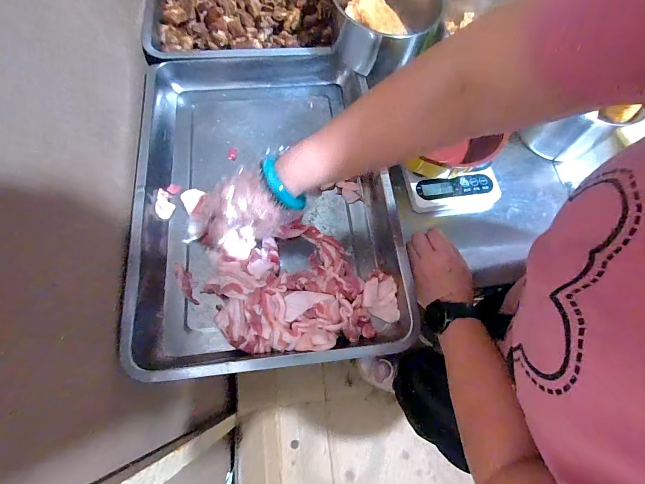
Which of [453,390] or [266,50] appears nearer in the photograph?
[453,390]

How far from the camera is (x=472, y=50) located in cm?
27.1

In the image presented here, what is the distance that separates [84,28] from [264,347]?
2.836ft

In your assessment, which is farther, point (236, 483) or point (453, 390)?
point (236, 483)

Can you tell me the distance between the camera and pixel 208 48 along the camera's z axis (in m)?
0.56

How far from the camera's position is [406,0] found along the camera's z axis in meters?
0.57

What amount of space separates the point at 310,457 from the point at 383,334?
0.92 metres

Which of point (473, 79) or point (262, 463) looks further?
point (262, 463)

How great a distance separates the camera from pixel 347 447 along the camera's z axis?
107.8 centimetres

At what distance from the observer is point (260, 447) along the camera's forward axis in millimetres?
1070

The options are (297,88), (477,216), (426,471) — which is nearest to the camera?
(477,216)

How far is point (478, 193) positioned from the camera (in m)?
0.51

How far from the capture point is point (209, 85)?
576mm

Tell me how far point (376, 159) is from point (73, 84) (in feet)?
2.79

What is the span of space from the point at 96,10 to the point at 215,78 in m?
0.46

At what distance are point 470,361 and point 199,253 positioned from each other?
375 millimetres

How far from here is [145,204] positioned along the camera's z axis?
0.46 meters

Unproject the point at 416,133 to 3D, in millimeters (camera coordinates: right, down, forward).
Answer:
(87, -100, 308)

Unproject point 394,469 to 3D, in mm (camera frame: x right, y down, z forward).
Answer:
(229, 721, 1057)

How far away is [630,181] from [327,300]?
0.969 ft

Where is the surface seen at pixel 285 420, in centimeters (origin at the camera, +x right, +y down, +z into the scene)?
(-12.3, 59.3, 110.8)

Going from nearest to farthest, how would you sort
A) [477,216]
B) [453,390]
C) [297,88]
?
[453,390] → [477,216] → [297,88]

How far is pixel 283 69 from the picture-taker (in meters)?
0.58
